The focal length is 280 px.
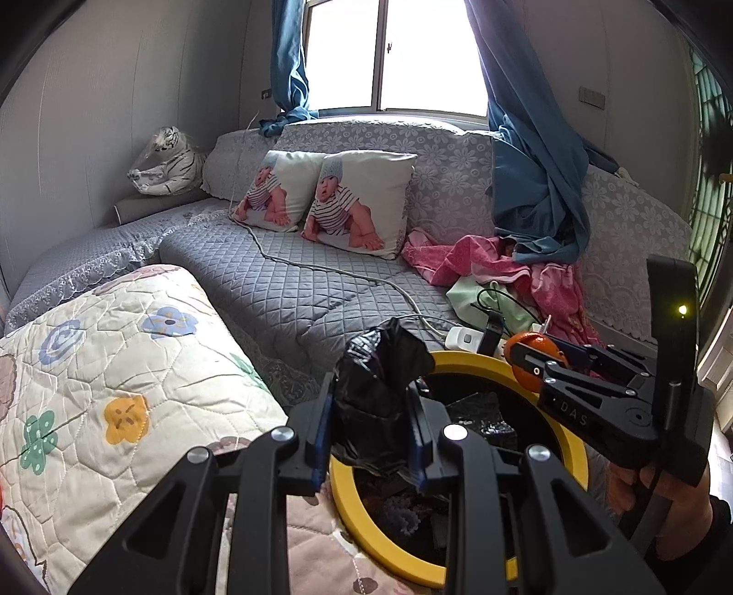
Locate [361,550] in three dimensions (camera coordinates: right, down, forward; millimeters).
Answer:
(-4, 176, 152)

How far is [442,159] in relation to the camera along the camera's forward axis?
34.60 inches

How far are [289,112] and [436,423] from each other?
173.4cm

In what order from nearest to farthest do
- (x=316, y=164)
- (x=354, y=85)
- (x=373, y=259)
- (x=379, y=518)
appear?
1. (x=379, y=518)
2. (x=373, y=259)
3. (x=316, y=164)
4. (x=354, y=85)

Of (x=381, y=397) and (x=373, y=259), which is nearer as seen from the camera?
(x=381, y=397)

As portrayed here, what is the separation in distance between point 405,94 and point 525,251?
1291 mm

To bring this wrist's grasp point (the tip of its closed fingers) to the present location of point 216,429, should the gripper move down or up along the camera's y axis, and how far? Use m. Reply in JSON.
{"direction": "down", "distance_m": 0.064}

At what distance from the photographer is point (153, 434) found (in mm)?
172

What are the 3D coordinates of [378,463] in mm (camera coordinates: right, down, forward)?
(4, 55, 92)

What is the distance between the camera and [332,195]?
915 millimetres

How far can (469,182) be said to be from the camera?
32.36 inches

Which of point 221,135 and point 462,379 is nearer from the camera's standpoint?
point 462,379

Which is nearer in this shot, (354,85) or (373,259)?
(373,259)

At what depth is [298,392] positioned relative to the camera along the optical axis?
1.942 feet

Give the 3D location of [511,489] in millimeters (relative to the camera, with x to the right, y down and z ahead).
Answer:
(41, 50, 60)

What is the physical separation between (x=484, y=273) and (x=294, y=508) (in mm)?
583

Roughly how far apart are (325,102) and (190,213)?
1.129 meters

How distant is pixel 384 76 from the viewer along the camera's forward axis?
1.227m

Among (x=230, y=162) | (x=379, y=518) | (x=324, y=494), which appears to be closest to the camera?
(x=324, y=494)

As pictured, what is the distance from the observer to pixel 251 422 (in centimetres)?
22.7

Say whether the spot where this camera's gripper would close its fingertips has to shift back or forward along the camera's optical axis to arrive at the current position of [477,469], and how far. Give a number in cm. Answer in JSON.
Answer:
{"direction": "back", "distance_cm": 7.2}

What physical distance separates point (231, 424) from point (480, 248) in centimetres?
61.0

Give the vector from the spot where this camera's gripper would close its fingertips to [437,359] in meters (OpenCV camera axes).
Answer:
(0.085, 0.022, 0.197)

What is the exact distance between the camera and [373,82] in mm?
1250

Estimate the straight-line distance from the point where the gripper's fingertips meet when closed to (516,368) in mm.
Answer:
138

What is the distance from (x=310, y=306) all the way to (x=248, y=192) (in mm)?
849

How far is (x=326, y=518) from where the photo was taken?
168 millimetres
